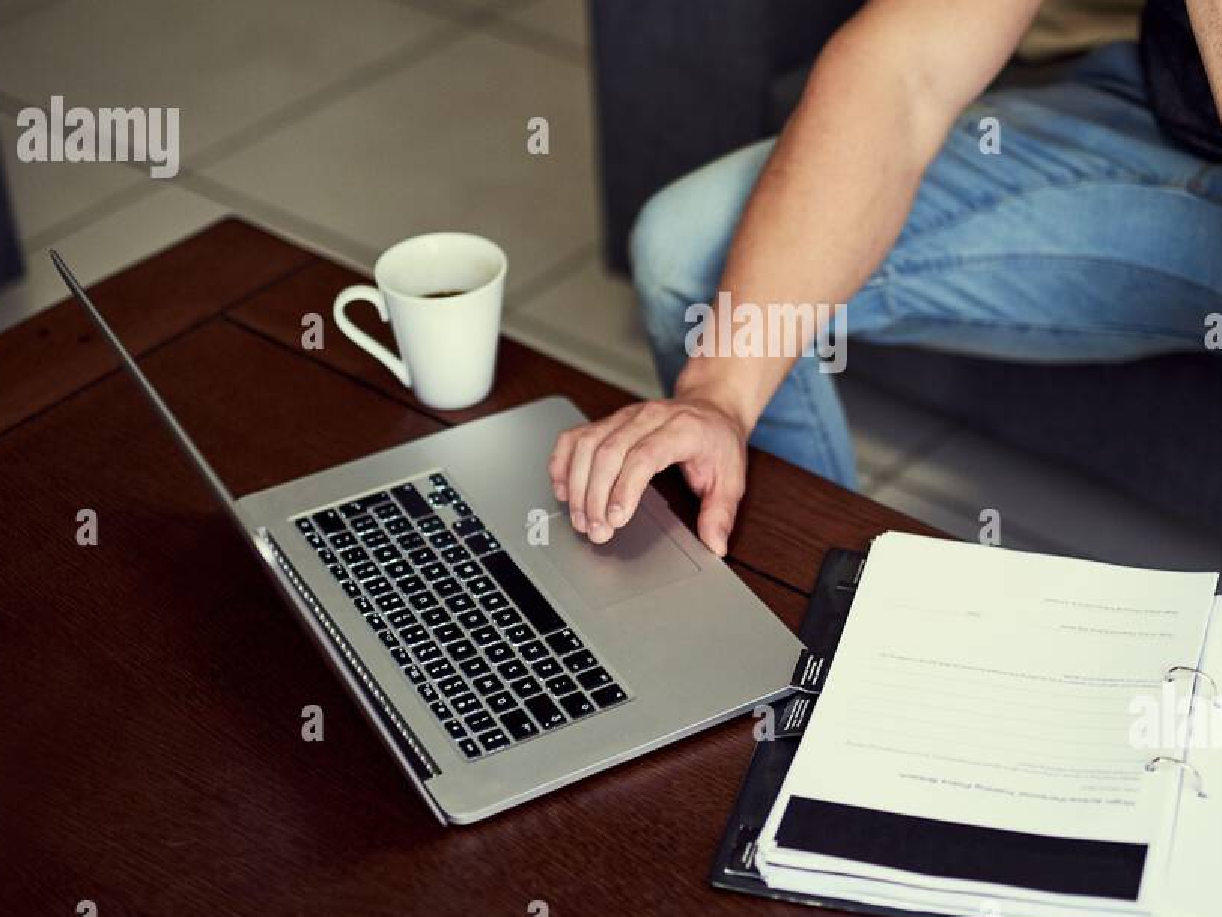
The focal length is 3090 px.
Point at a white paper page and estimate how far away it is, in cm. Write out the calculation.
Location: (1000, 691)
Opposite edges: (807, 726), (1198, 652)
Apparent size = √((1198 - 807)² + (726 - 652)²) = 398 px
Physical size ≈ 18.1 cm
Distance = focal length · physical size / apparent size = 3090 · 18.1 / 398 = 140.5 cm
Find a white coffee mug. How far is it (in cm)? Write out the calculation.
Location: (435, 315)
Opposite edges: (426, 234), (446, 407)
Apparent size = √((446 - 426)² + (407 - 234)²) = 174 px
Physical size ≈ 9.3 cm
Distance = focal length · physical size / apparent size = 3090 · 9.3 / 174 = 165.2 cm
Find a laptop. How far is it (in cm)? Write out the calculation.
Location: (503, 606)
Opposite edges: (56, 264), (748, 711)
Apparent size = √((748 - 56)² + (711 - 264)²) = 824 px
Physical size ≈ 39.4 cm
Distance = focal length · physical size / apparent size = 3090 · 39.4 / 824 = 147.8 cm
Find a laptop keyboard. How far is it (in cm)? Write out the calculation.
Location: (458, 615)
Opposite edges: (348, 505), (563, 725)
Apparent size = √((563 - 348)² + (725 - 505)²) = 308 px
Physical size ≈ 14.7 cm
Distance = focal length · physical size / apparent size = 3090 · 14.7 / 308 = 147.5 cm
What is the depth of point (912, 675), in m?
1.416
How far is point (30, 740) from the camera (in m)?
1.422
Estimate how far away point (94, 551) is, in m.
1.540
